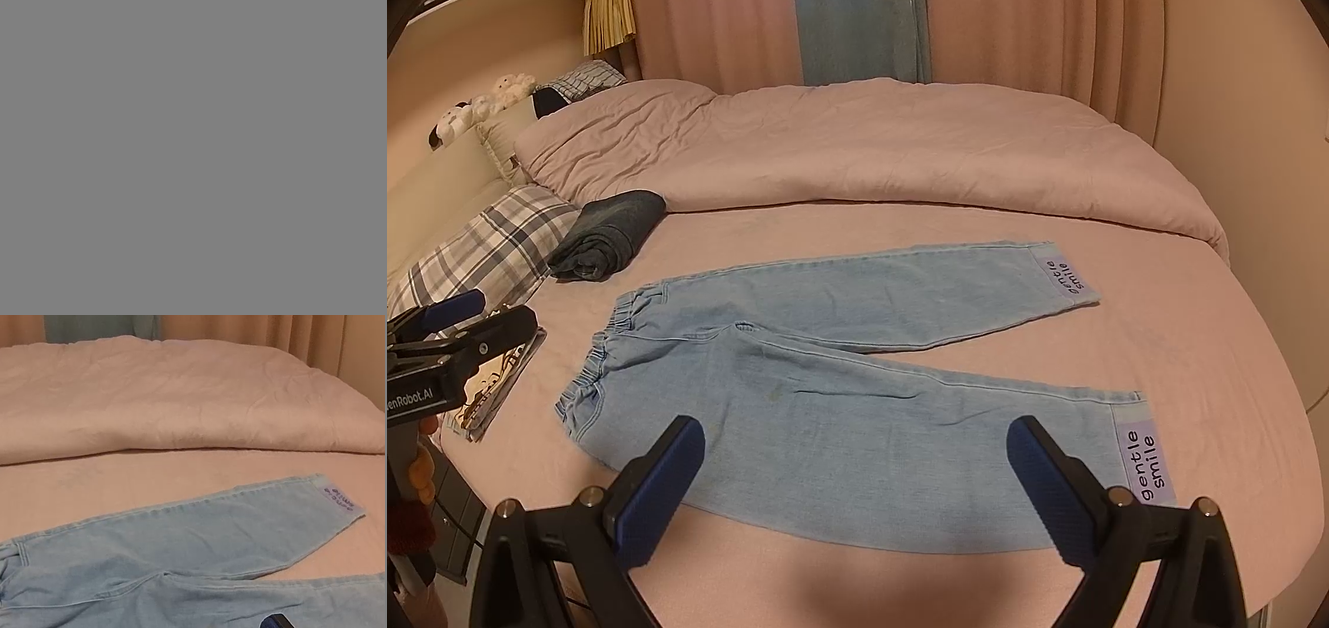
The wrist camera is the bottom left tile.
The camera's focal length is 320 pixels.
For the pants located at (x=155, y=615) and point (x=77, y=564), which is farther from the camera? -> Point (x=77, y=564).
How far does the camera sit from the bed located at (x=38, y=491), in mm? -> 498 mm.
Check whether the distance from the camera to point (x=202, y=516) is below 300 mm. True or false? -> False.
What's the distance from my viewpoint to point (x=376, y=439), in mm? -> 738 mm.
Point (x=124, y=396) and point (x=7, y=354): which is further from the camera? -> Point (x=7, y=354).
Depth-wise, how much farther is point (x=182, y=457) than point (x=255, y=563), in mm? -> 226 mm.
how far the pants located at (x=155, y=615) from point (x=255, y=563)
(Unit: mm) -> 154 mm.
